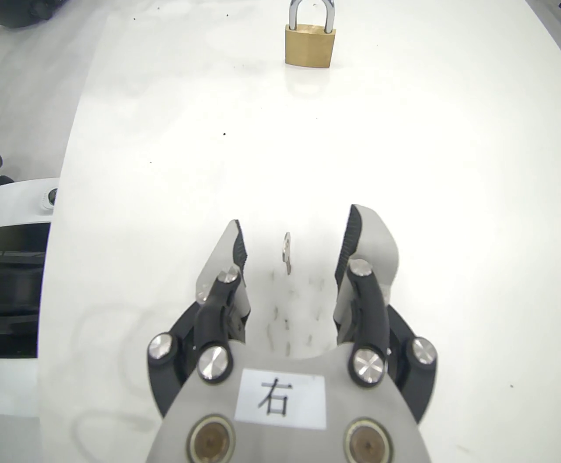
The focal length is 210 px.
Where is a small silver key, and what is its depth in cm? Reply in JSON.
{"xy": [286, 253], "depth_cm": 15.3}
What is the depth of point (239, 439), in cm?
4.5
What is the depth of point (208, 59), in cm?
20.6
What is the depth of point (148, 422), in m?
0.125
